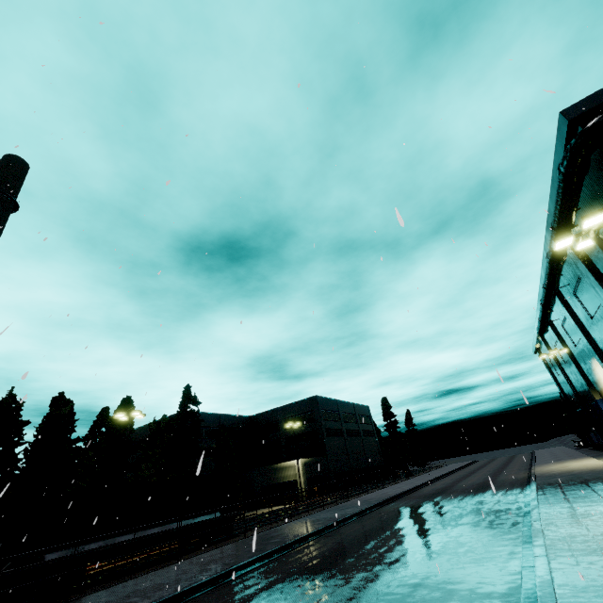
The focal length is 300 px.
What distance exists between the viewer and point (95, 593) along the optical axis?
1383 cm

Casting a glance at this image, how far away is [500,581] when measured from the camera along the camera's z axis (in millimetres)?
7906

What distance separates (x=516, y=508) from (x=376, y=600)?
12414 mm

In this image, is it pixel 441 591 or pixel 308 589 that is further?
pixel 308 589

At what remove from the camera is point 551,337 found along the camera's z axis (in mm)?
40500

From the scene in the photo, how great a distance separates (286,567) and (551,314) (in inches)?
1372

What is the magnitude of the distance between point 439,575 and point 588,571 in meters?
3.80

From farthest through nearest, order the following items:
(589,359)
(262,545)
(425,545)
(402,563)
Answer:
(589,359) → (262,545) → (425,545) → (402,563)

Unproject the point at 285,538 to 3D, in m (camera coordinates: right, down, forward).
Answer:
(-0.90, 13.77, 17.52)

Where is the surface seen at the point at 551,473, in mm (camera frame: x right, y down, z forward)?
(20224, 13901, 24375)

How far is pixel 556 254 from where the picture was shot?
70.0ft

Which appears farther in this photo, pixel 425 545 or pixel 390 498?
pixel 390 498

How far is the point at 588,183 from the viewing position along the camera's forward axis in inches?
655

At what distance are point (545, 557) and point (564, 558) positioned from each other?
414 millimetres

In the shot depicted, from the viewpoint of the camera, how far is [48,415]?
3700cm

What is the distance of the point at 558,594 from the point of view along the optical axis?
20.4 feet

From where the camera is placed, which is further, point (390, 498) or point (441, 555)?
point (390, 498)

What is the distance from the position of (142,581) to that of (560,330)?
43928 mm

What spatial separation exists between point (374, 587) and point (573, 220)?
21.4 metres

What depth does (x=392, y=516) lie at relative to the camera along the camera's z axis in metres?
19.9

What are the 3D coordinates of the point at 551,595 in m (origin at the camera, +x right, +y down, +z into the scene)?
(5.10, 6.00, 6.15)

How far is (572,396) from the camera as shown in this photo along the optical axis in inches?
1763

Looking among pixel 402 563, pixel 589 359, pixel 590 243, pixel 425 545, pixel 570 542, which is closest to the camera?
pixel 570 542
